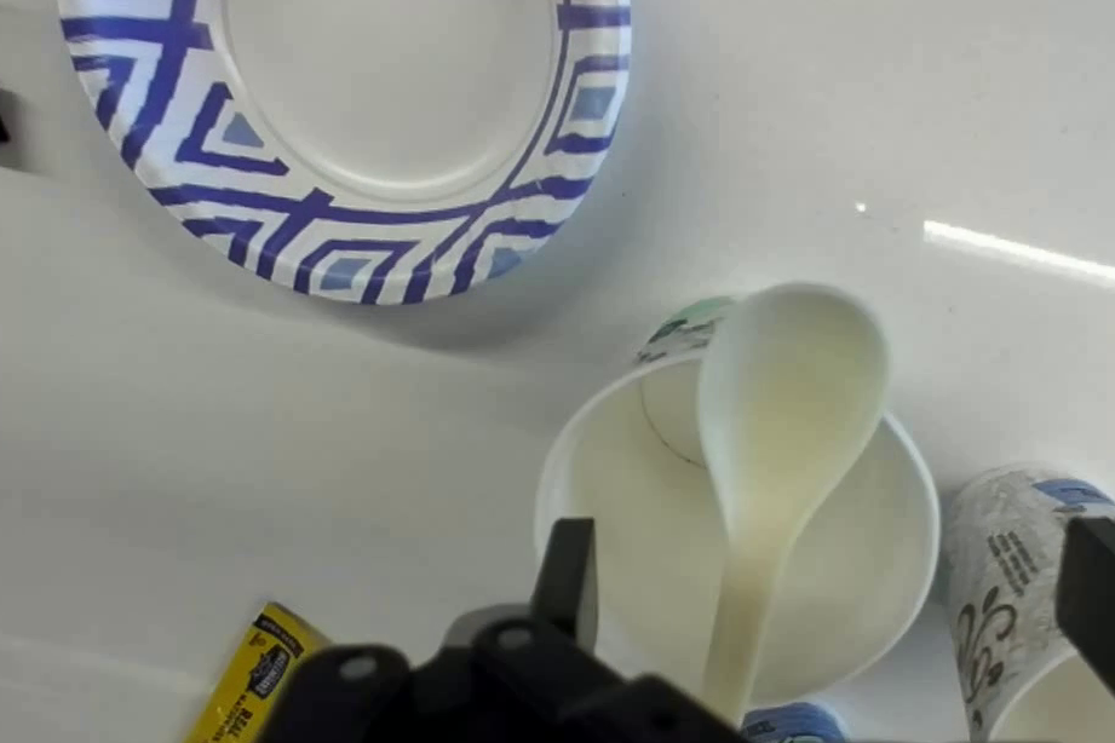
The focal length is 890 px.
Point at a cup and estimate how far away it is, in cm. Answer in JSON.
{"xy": [626, 477], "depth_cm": 22.9}
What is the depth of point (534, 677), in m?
0.106
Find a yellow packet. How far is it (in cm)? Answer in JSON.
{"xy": [281, 638], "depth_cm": 34.1}
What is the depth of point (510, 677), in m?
0.107
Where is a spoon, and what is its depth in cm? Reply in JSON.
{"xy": [792, 374], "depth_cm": 16.5}
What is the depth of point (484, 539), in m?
0.325
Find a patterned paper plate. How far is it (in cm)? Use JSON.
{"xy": [362, 132], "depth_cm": 26.9}
